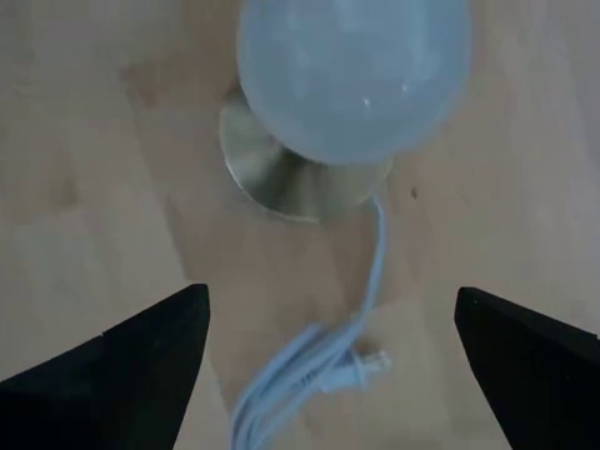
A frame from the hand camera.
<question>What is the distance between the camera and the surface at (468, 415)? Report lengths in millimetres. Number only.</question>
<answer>251</answer>
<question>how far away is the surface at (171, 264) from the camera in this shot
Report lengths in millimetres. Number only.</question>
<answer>234</answer>
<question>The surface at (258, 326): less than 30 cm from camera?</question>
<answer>Yep.</answer>
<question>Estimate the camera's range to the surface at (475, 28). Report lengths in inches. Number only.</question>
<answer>9.5</answer>
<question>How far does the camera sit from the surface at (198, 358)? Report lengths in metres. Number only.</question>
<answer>0.096</answer>
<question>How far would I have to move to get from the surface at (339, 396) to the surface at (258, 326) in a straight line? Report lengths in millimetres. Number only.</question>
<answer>65</answer>
